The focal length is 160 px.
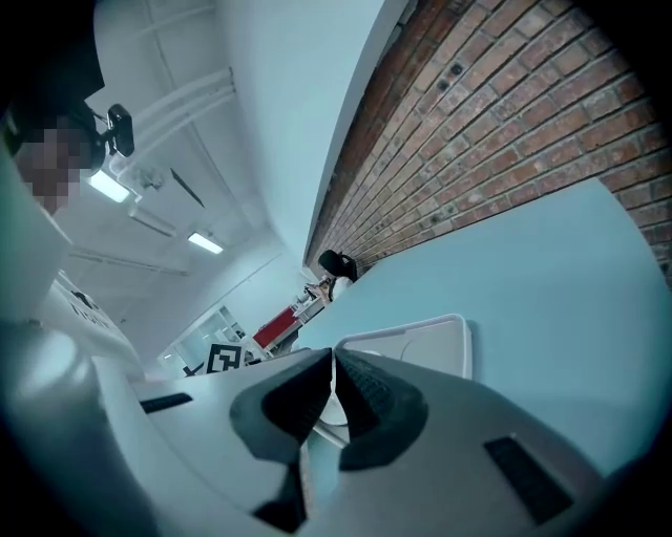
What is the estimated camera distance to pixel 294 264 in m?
4.18

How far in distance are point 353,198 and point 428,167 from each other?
562 millimetres

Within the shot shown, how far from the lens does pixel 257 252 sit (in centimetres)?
400.5

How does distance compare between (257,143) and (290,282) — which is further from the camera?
(290,282)

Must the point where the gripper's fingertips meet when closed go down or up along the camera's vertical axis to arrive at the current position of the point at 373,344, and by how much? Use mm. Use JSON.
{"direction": "down", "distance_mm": 112}

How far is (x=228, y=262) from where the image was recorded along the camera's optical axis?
12.472 ft

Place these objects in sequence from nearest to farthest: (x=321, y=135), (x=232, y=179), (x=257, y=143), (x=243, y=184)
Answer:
(x=321, y=135), (x=257, y=143), (x=232, y=179), (x=243, y=184)

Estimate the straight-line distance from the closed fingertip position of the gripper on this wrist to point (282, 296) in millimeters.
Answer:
4215

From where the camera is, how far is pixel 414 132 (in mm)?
439

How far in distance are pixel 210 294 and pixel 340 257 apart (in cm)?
416.0

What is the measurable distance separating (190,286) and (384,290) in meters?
5.10

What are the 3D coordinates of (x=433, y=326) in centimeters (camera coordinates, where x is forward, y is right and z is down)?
(23.7, 16.7, 9.8)

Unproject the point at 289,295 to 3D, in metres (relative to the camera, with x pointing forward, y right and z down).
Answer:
(4.074, -1.216, 0.686)

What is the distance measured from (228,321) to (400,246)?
198.77 inches

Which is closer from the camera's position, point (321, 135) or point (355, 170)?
point (321, 135)

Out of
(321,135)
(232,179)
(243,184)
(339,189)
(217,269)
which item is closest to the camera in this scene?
(321,135)

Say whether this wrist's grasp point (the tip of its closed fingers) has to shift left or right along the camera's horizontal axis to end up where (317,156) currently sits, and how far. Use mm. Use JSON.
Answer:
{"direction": "left", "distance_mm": 90}

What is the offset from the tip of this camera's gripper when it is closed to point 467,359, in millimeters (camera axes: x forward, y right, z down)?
(34, 164, 54)

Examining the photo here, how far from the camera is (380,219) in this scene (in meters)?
0.92

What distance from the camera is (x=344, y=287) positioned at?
123.1 cm

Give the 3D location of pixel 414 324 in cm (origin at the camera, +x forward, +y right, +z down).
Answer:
(26.7, 14.6, 10.2)

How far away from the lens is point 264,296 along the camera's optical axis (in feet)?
12.91

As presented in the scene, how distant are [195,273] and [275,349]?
3.04 metres

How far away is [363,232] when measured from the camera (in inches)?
45.22

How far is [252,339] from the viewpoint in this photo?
11.400ft

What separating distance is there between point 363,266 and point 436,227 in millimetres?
917

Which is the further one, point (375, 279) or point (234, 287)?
point (234, 287)
